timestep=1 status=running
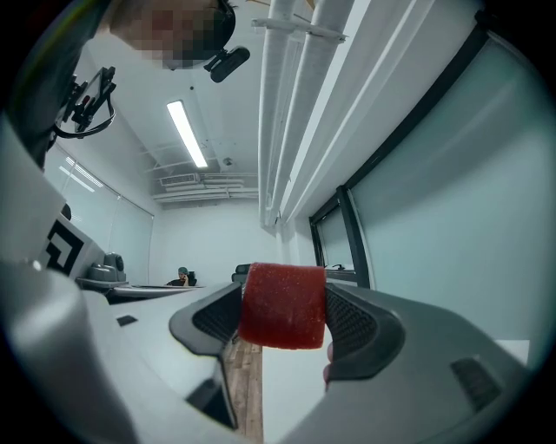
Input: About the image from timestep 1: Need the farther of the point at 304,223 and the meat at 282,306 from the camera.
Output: the point at 304,223
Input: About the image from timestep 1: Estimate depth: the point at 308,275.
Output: approx. 0.09 metres
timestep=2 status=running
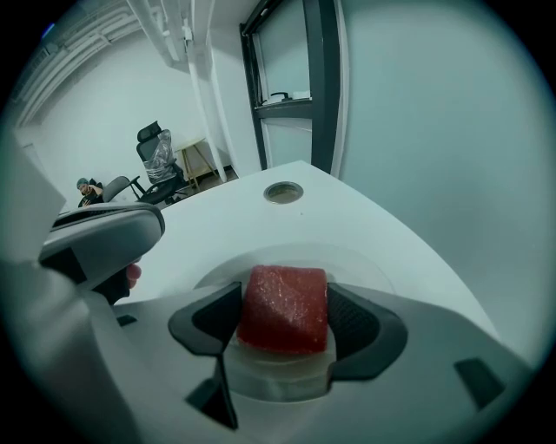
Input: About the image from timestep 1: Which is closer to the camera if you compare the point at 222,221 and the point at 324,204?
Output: the point at 324,204
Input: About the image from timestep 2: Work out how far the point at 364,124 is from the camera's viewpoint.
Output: approx. 0.40 metres
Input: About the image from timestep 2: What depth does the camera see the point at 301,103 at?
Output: approx. 0.56 metres
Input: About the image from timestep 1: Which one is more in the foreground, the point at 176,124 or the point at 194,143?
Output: the point at 176,124
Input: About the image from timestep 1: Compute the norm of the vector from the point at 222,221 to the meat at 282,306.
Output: approx. 3.21 metres
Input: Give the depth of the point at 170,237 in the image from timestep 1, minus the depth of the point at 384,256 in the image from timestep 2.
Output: 2.48 metres
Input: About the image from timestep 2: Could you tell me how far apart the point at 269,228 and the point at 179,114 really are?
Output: approx. 2.43 metres
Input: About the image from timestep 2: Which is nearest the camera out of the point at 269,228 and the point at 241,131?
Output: the point at 269,228
